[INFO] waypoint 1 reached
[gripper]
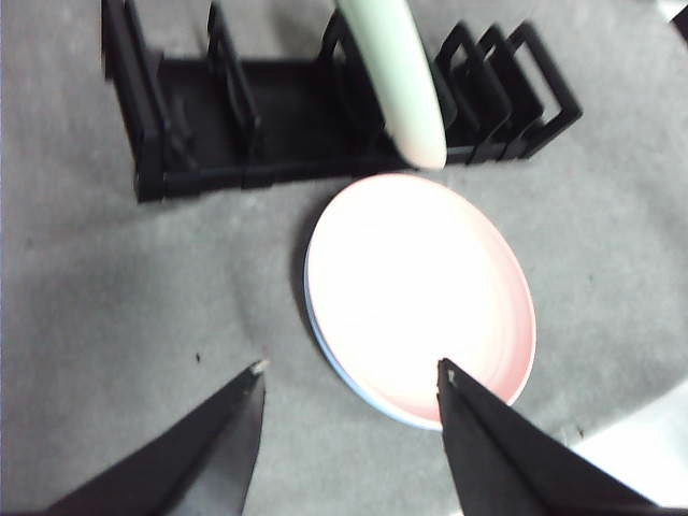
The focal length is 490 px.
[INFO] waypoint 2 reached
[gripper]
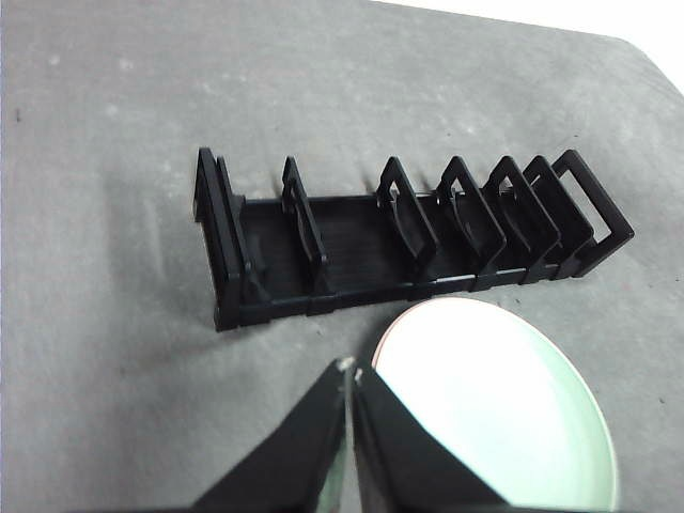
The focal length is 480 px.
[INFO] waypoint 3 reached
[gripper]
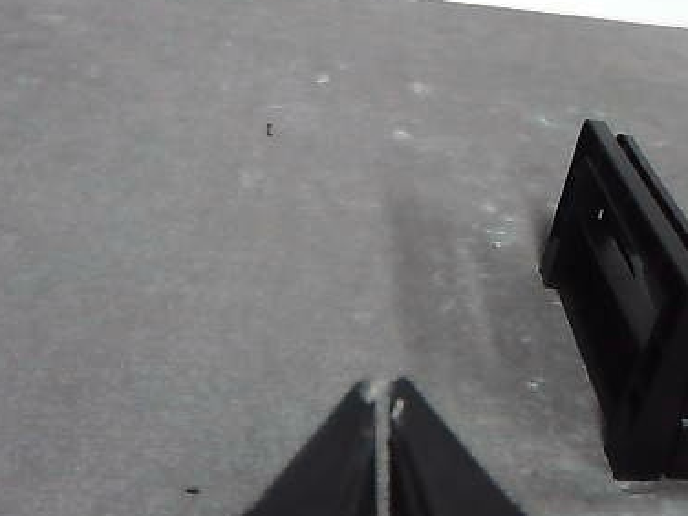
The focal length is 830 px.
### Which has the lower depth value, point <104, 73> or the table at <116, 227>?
the table at <116, 227>

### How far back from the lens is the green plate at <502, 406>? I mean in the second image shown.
around 41.5 cm

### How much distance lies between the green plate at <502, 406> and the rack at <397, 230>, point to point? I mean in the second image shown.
around 18.2 cm

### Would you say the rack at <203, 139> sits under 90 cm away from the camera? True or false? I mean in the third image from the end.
true

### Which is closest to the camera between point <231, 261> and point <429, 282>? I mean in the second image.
point <231, 261>

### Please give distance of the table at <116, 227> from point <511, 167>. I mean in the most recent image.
around 21.9 cm

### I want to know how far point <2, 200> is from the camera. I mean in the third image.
around 38.1 cm

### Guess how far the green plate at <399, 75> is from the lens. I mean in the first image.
around 30.0 cm

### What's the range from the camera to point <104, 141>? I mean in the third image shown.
around 43.4 cm

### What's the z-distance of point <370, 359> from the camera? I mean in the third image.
around 32.0 cm

